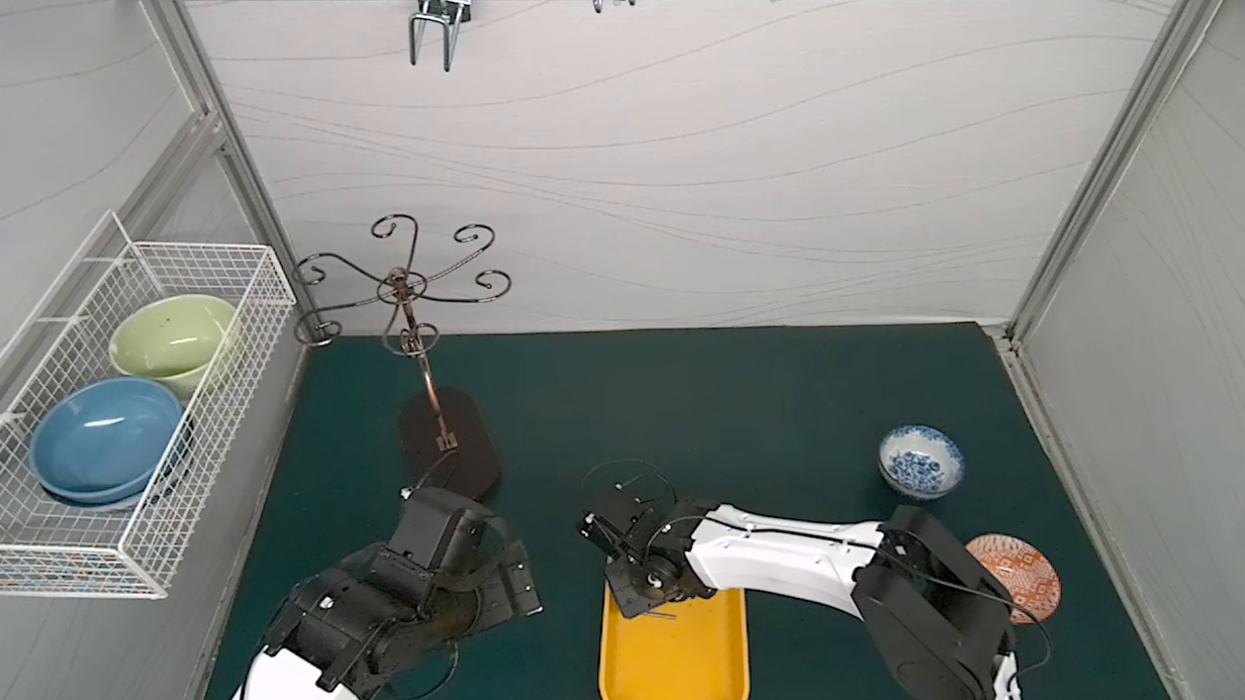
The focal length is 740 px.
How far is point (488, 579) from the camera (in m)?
0.662
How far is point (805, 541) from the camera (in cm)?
59.4
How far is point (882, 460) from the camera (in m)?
1.022
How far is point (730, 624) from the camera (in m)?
0.913
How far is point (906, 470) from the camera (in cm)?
105.9
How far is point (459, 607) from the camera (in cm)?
61.2
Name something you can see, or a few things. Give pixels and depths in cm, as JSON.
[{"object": "bronze hook stand", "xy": [450, 444], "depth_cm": 107.2}, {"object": "blue white patterned bowl", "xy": [923, 463], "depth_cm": 105.8}]
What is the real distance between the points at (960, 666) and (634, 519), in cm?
33.2
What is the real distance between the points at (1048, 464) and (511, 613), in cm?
83.4
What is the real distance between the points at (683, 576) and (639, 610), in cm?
18.8
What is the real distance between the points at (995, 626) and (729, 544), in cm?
21.2
